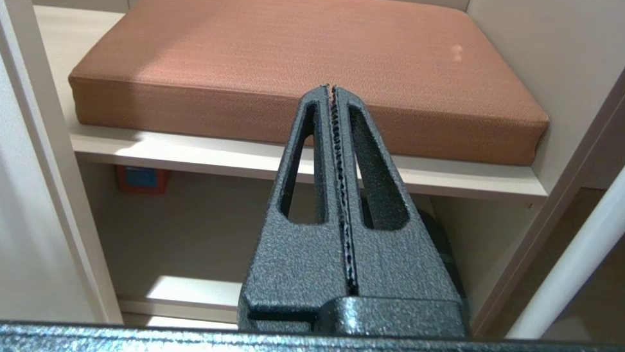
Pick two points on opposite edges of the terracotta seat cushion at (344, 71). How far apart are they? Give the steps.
Actual size ≈ 67.3 cm
Edges: (91, 48), (526, 89)
Apparent size = √((526 − 91)² + (89 − 48)²) = 437 px
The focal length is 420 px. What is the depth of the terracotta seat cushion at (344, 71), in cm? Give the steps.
Depth = focal length × actual size ÷ apparent size = 420 × 67.3 ÷ 437 = 64.7 cm
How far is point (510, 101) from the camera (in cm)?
60.5
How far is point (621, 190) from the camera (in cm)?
49.3
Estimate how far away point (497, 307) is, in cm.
74.8
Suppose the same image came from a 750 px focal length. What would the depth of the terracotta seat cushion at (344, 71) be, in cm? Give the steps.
Depth = focal length × actual size ÷ apparent size = 750 × 67.3 ÷ 437 = 115.5 cm
